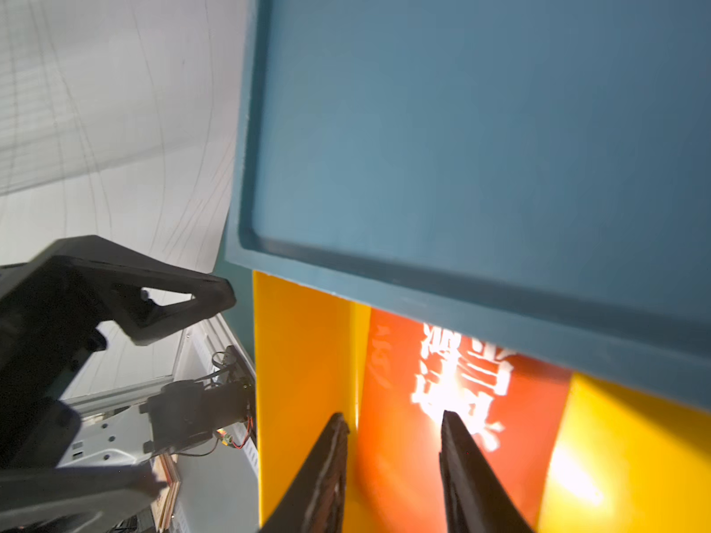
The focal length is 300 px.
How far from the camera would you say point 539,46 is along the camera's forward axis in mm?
58

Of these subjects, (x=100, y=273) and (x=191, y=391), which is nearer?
(x=100, y=273)

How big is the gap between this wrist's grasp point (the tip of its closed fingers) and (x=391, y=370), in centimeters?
5.7

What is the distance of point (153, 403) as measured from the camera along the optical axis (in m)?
0.44

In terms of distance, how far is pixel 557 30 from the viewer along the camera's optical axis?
2.24 inches

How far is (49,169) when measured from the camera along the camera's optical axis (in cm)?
50.6

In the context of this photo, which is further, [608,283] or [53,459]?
[53,459]

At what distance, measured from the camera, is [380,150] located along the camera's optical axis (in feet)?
0.26

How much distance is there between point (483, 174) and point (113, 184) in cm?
67.7

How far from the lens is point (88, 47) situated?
45.1 centimetres

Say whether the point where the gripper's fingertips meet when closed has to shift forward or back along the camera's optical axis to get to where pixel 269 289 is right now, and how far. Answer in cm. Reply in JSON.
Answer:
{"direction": "forward", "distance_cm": 2.4}

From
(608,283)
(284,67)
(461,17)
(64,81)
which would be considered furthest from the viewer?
(64,81)

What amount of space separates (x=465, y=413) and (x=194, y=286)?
0.508ft

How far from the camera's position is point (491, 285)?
6.0cm

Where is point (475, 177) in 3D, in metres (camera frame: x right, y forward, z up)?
(0.027, 0.063, 0.018)

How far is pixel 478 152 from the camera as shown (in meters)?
0.06

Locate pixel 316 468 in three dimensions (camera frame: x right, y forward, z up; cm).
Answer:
(-0.9, 7.7, -4.7)

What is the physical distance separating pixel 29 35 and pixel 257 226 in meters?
0.56

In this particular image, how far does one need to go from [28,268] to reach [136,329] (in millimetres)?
55

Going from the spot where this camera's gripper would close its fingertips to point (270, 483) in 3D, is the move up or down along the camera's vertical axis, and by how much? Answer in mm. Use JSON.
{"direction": "down", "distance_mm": 38}

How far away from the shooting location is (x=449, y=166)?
6.7 cm

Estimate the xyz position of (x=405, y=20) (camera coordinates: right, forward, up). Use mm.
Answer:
(14, 78, 61)

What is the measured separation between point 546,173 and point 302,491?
8.3 cm

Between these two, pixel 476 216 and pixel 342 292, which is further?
pixel 342 292

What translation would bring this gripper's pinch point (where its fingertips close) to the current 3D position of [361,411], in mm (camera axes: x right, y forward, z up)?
(-6, 70, -25)

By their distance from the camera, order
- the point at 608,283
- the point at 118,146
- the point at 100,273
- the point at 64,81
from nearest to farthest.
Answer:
the point at 608,283 → the point at 100,273 → the point at 64,81 → the point at 118,146
